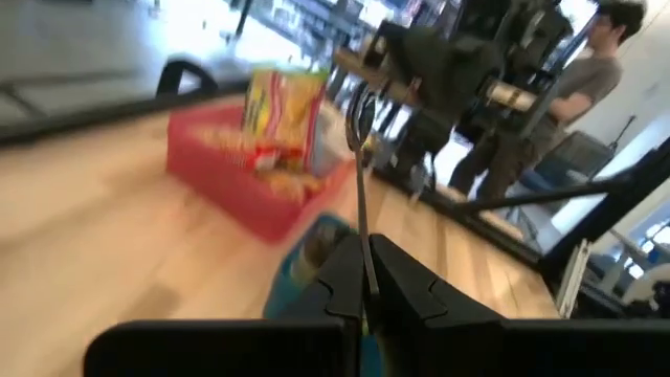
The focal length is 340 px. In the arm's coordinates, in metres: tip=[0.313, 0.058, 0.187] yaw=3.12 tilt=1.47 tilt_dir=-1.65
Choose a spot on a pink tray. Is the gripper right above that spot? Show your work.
Pink tray: at (268, 214)
Where the gripper would land: below the image
Gap right in the image ~ -0.023 m
Gap up in the image ~ 0.224 m
Image right, in the arm's axes = (cos(yaw), sin(yaw)) = (cos(3.12), sin(3.12)) = (-1.000, 0.022)
Image up, in the arm's axes = (-sin(yaw), cos(yaw)) = (-0.022, -1.000)
Move = gap right * image right + gap up * image up = -0.023 * (-1.000, 0.022) + 0.224 * (-0.022, -1.000) = (0.018, -0.225) m
New position = tip + move = (0.313, 0.058) + (0.018, -0.225) = (0.331, -0.167) m
Length of the move = sqrt(0.018**2 + (-0.225)**2) = 0.226 m
Lined up (within 0.02 m)? 0.226 >= 0.02, so no
